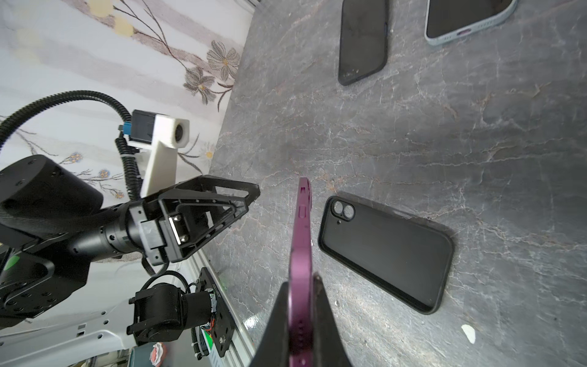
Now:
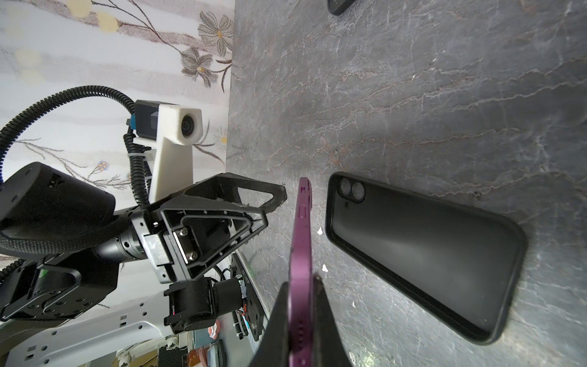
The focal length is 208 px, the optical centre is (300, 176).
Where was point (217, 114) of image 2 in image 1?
[208, 130]
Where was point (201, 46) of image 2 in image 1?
[206, 68]
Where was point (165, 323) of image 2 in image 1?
[128, 332]
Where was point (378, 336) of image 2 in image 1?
[355, 326]
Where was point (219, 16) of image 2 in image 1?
[228, 47]
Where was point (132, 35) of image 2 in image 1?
[144, 43]
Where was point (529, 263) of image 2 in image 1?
[454, 261]
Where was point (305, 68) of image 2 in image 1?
[312, 113]
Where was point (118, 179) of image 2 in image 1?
[88, 174]
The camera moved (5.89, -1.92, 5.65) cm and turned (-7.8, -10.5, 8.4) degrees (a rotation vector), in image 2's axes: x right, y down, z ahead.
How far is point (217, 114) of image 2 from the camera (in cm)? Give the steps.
In image 1: (208, 130)
Lens distortion: small
Corrected for the turn = (208, 130) rotated by (7.8, 10.5, -8.4) degrees = (241, 114)
Shift in x = 241 − 217 = 24 px
Pixels from centre = 241 − 300 = -59 px
Depth = (focal length × move right − pixels from centre × move ahead) / shift = (208 × 5.89 − (-59) × 5.65) / 24 = (1225.12 − (-333.35)) / 24 = 1558.47 / 24 = 64.9 cm
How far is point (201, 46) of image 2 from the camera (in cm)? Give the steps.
In image 1: (206, 68)
Lens distortion: small, but non-square pixels can throw off triangulation
Depth ≈ 58.7 cm
